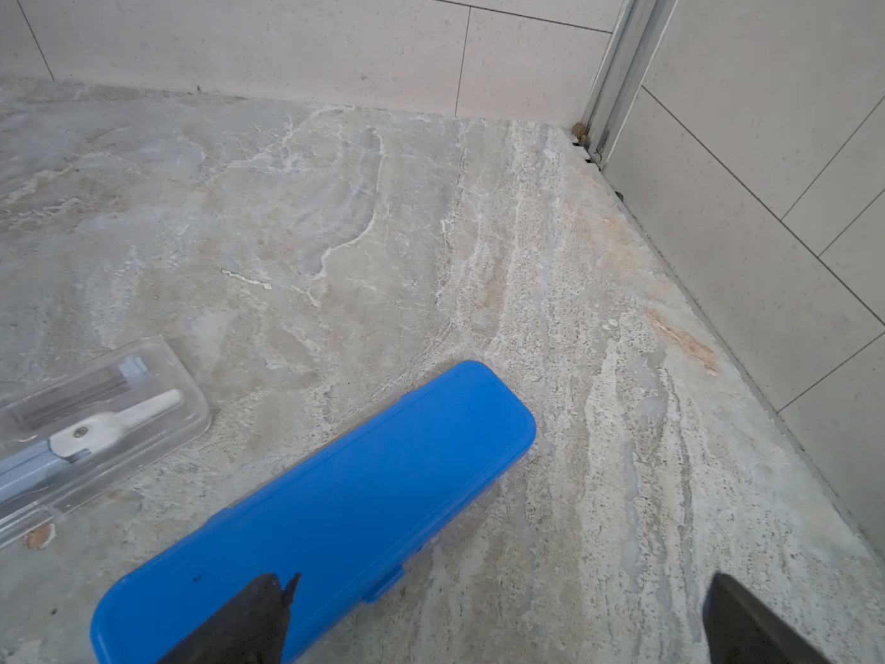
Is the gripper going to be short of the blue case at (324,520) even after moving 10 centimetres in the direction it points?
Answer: No
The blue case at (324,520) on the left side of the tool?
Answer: Yes
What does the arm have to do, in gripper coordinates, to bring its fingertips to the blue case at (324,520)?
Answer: Left by 6.0 centimetres; down by 3.2 centimetres; forward by 4.6 centimetres
